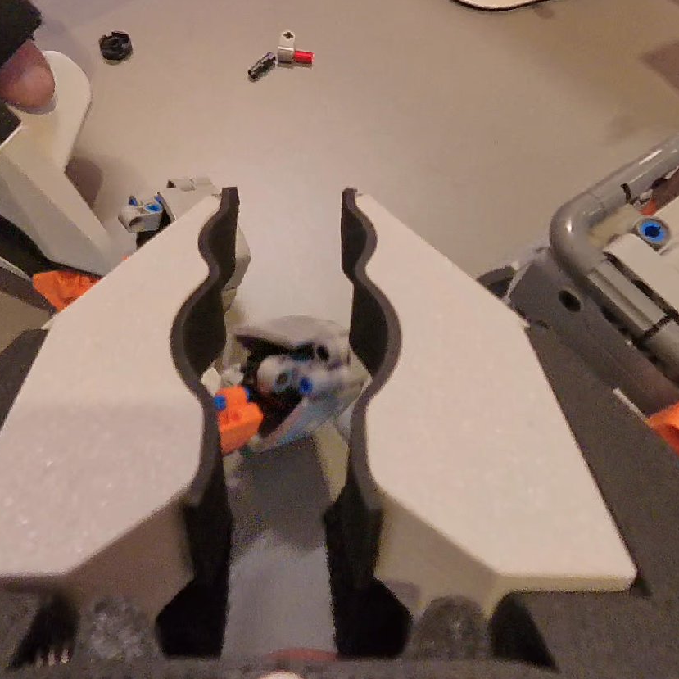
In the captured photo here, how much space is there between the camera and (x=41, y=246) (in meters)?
0.202

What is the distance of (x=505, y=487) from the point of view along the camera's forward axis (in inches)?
2.98

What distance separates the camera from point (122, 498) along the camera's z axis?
0.232 ft

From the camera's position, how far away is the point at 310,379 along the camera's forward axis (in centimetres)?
19.4

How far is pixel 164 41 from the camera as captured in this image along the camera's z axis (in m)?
0.314

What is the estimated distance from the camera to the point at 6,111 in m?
0.173

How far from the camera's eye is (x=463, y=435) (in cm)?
8.1
